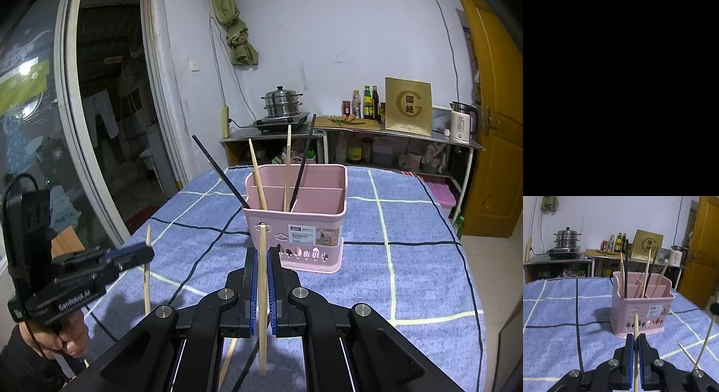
depth at the blue checked cloth at pixel [551, 325]: 305 mm
nearest to cam (the loose chopstick at pixel [688, 355]|the yellow door at pixel [703, 250]): the loose chopstick
the spot at [547, 276] depth value: 1224 mm
farther of the pink divided basket at pixel [641, 313] and the spot at [696, 286]: the spot at [696, 286]
which nearer the spot at [660, 244] or the spot at [595, 290]: the spot at [595, 290]
camera depth of the spot at [582, 215]: 1335 mm
estimated 3D distance, the yellow door at pixel [703, 250] to the spot at [696, 286]: 547 mm
